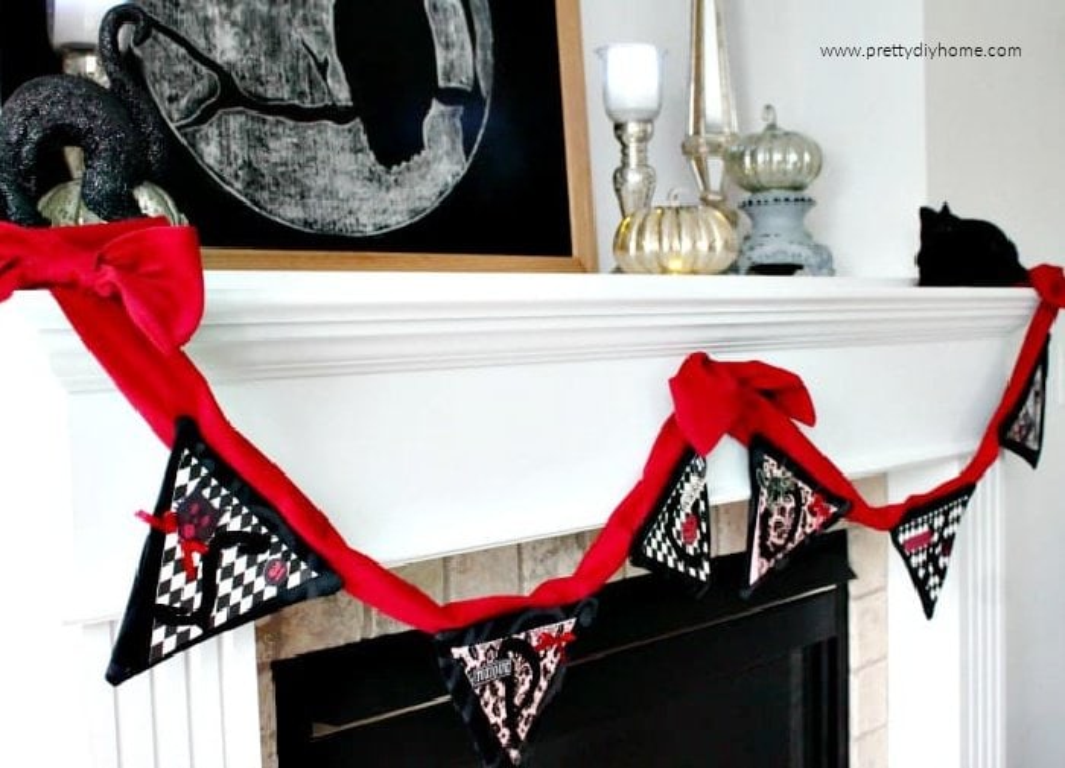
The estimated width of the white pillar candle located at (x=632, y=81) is 0.07 m.
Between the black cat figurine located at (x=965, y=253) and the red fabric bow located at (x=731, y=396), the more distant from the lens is the black cat figurine.
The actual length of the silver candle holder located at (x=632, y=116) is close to 0.22 m.
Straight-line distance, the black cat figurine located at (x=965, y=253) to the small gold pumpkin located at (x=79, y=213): 1.22 m.
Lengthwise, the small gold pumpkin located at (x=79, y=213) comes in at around 0.14 m.
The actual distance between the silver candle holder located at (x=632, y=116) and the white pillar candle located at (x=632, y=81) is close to 0.05 m.
